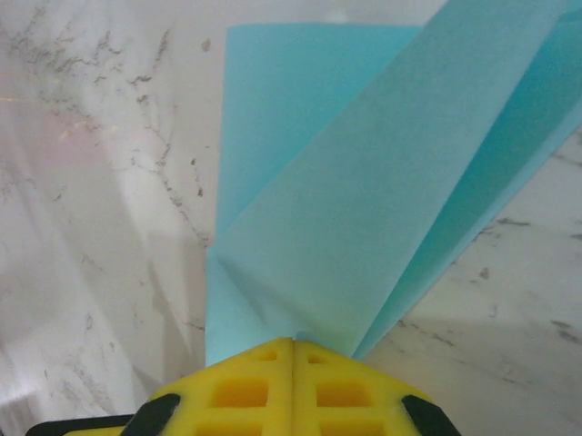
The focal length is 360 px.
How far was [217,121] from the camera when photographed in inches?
4.22

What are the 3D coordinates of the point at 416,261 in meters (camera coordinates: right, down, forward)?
(0.025, 0.008, 0.071)

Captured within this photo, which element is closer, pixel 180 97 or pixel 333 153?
pixel 333 153

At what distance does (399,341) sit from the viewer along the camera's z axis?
8.1 cm

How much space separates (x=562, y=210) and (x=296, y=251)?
0.052 m

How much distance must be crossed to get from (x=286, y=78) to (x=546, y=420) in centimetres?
8.7

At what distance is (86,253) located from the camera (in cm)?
18.3

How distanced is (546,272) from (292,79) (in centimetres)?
6.5

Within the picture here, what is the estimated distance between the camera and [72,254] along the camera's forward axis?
7.72 inches

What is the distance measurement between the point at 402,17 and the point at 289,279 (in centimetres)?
6.2

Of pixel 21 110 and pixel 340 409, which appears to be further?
pixel 21 110

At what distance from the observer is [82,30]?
0.151 meters

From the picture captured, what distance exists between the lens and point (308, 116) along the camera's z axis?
81 mm

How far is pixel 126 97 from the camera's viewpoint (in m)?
0.137

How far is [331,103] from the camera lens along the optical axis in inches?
3.00

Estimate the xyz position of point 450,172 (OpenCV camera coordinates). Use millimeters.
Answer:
(28, -9, 63)

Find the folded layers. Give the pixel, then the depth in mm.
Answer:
(364, 191), 73 mm

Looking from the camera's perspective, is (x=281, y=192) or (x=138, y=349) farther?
(x=138, y=349)
